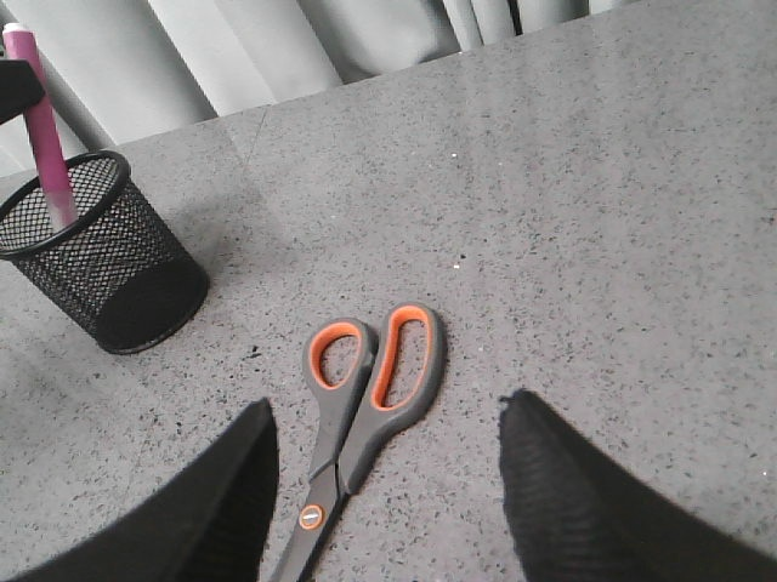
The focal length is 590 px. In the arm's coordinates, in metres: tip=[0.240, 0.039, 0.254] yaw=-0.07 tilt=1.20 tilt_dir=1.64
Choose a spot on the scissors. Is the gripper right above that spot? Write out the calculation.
Scissors: at (358, 418)
Spot straight below the gripper: below the image
Error right in the image ~ -0.062 m
Error up in the image ~ 0.096 m
Image right, in the arm's axes = (cos(yaw), sin(yaw)) = (cos(-0.07), sin(-0.07)) = (0.998, -0.070)
Image up, in the arm's axes = (-sin(yaw), cos(yaw)) = (0.070, 0.998)
Move = error right * image right + error up * image up = -0.062 * (0.998, -0.070) + 0.096 * (0.070, 0.998) = (-0.055, 0.100) m
Target = tip + move = (0.240, 0.039) + (-0.055, 0.100) = (0.185, 0.139) m
Distance to move = sqrt((-0.055)**2 + 0.100**2) = 0.114 m
Lined up (within 0.02 m)? 0.114 >= 0.02, so no
